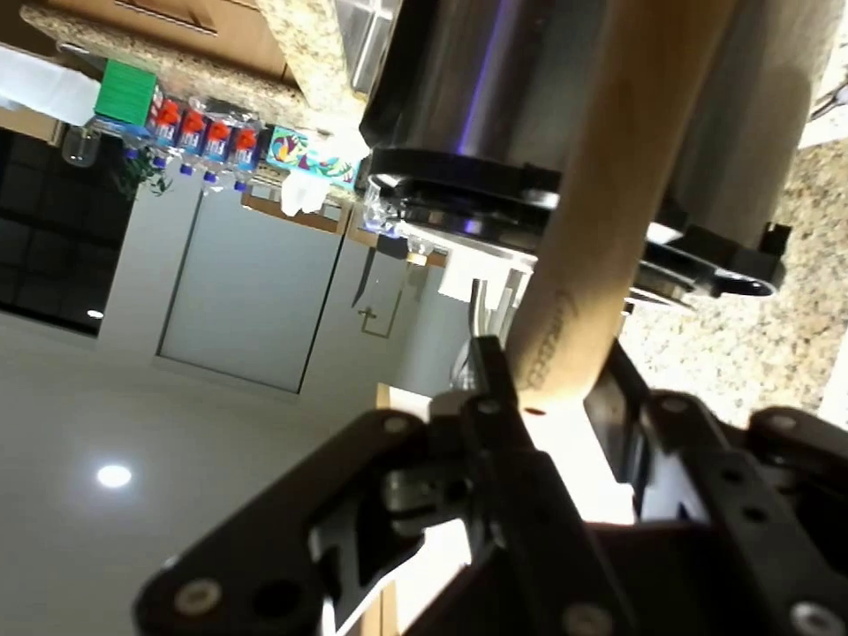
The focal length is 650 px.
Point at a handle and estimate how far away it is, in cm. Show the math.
Pixel: (662, 34)
Edge pixels: (562, 180), (655, 214)
Span in the image = √((655 - 562)² + (214 - 180)²) = 99 px
True span ≈ 2.1 cm
Depth = focal length · true span / span in the image = 650 · 2.1 / 99 = 13.8 cm
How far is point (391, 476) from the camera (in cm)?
11.1
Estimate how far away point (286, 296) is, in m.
5.208
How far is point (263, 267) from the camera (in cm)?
515.5
